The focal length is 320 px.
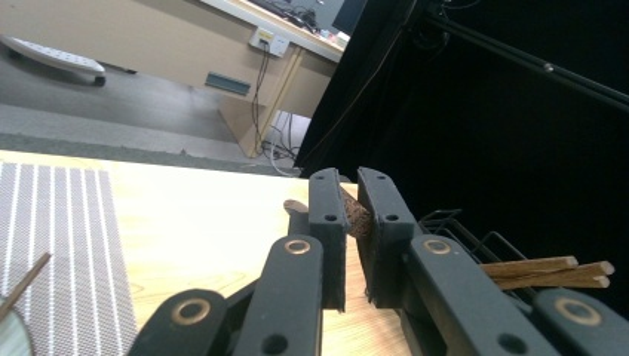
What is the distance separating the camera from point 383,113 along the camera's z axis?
1571 mm

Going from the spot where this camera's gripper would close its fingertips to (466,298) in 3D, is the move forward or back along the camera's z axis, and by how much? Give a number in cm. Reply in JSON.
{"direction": "back", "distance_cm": 5.9}

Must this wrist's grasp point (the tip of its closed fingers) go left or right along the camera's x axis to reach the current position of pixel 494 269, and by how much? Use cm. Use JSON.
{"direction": "right", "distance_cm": 14.4}

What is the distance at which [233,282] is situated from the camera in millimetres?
325

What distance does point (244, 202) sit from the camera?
44.4 centimetres

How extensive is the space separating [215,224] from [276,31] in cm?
127.1

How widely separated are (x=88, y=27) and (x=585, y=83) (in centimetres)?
164.1

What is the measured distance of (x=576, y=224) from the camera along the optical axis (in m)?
0.976

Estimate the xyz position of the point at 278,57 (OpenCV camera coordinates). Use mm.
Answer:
(-176, -572, 1522)

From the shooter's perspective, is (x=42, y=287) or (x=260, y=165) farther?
(x=260, y=165)

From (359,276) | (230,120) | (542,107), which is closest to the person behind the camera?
(359,276)

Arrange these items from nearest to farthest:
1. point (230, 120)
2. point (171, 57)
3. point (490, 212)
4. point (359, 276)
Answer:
point (359, 276) → point (490, 212) → point (171, 57) → point (230, 120)

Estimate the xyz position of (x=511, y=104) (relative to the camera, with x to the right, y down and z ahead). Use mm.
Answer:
(706, -264, 1153)

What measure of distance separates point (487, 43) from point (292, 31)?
815mm

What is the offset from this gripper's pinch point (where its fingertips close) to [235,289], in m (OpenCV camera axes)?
(-0.089, 0.104, 0.206)

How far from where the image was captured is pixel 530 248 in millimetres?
1060

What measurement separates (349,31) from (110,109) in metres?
1.538

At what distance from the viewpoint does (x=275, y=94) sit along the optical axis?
1.650m

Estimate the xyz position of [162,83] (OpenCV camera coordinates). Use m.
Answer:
(-0.981, -0.603, 2.054)

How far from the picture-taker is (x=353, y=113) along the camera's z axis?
152.8 centimetres

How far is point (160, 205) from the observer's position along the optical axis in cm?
36.4

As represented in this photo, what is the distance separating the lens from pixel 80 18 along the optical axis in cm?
111.5

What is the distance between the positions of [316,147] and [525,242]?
37.92 inches

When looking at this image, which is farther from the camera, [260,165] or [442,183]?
[260,165]

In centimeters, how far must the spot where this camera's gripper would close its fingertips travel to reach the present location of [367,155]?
160.5

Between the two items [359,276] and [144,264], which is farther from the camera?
[359,276]

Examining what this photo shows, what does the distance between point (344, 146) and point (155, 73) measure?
920mm
